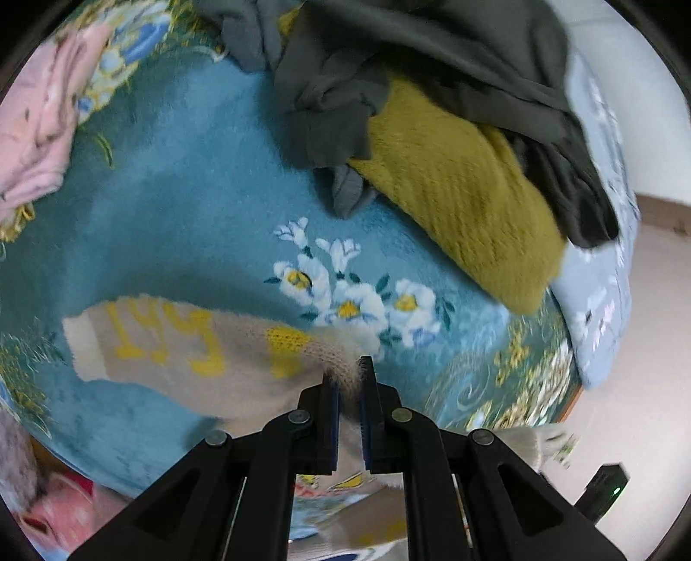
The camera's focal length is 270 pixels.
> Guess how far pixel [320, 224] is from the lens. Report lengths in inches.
Close to 9.5 in.
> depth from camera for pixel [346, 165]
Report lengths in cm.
21.3 cm or so.
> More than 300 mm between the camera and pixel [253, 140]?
no
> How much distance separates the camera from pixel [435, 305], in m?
Its depth is about 0.318 m.
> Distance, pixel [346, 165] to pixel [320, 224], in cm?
I get 6.1 cm.
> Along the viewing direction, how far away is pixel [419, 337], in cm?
32.2 cm from the camera.
